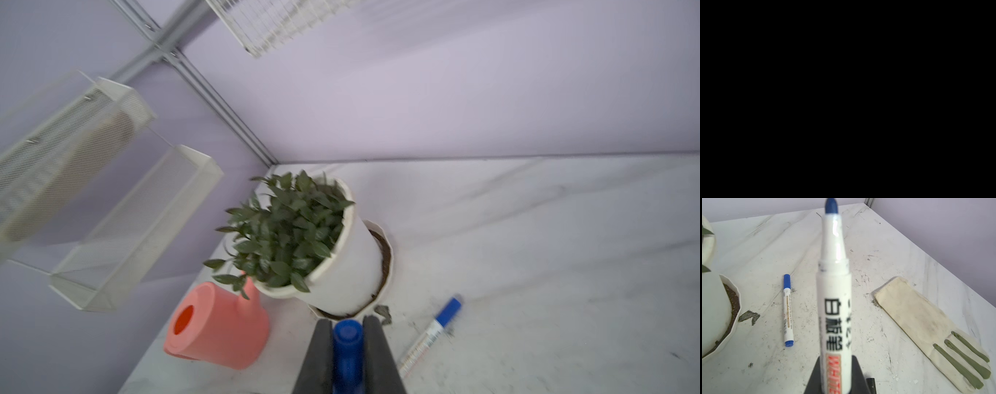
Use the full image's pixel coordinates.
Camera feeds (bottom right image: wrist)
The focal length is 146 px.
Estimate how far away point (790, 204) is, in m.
0.47
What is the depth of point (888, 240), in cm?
52.1
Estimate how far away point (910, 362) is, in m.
0.27
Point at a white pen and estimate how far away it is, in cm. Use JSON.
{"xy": [834, 298], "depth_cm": 5.0}
